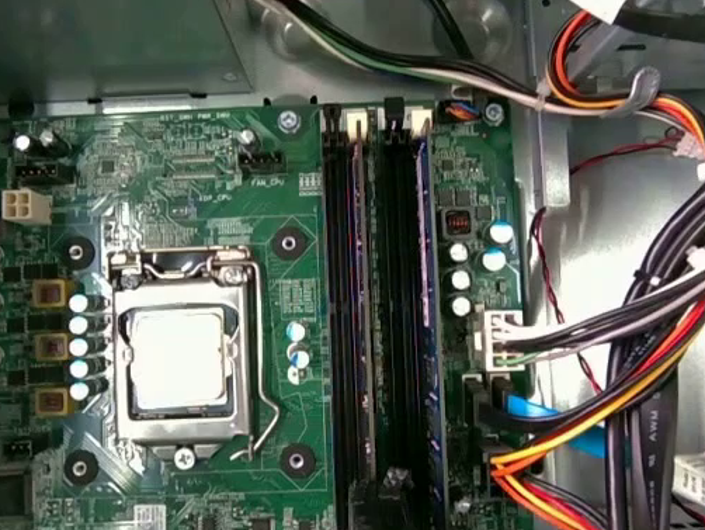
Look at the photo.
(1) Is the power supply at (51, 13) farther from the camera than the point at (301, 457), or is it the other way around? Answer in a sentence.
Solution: Comparing the power supply at (51, 13) with the point at (301, 457), the object at greater depth is the point at (301, 457).
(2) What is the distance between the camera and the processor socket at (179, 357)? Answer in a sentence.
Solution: Looking through the camera, the processor socket at (179, 357) is about 19 cm away.
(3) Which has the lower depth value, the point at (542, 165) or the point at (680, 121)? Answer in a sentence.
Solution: Between the point at (680, 121) and the point at (542, 165), the nearer to the camera turns out to be the point at (680, 121).
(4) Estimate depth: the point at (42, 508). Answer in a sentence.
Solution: The camera's distance to the point at (42, 508) comes out to 19 cm.
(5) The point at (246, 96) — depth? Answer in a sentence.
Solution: From where the picture was taken, the point at (246, 96) is about 21 cm away.
